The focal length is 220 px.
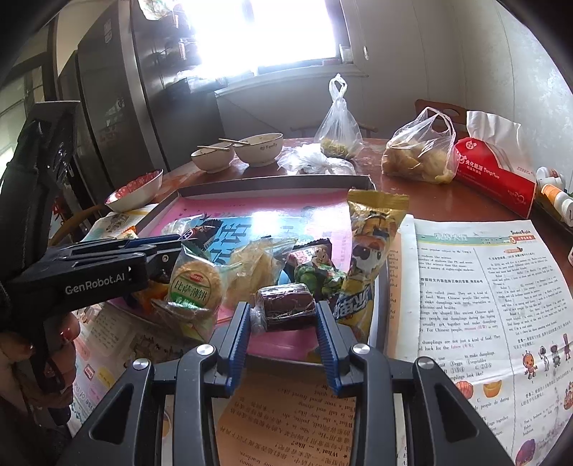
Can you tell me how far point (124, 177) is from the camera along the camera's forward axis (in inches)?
34.97

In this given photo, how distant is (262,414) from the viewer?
0.111 m

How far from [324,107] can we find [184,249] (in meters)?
1.241

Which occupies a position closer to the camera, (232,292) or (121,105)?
(232,292)

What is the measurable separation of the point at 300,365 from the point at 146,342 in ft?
0.495

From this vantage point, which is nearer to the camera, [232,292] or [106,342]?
[232,292]

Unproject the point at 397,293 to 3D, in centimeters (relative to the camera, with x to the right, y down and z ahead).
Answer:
(9.3, 3.5, 16.1)

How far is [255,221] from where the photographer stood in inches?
10.17

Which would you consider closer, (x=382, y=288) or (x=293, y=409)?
(x=293, y=409)

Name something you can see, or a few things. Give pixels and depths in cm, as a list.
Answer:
- yellow packet (372, 251): 11.8 cm
- cracker packet (193, 283): 12.5 cm
- dark brown wrapped candy (286, 307): 10.9 cm
- pea packet (315, 273): 15.0 cm

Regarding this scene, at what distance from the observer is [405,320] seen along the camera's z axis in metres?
0.141

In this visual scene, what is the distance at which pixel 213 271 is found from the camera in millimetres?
133

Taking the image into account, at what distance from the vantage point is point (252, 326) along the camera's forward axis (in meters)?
0.111

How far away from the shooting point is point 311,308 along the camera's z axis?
0.110 meters

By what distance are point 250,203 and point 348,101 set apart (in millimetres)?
1088

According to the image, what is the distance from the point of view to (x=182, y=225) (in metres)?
0.219

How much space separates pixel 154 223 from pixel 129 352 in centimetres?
20.1

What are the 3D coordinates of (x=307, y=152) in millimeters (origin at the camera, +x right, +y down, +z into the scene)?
(38, -160, 331)
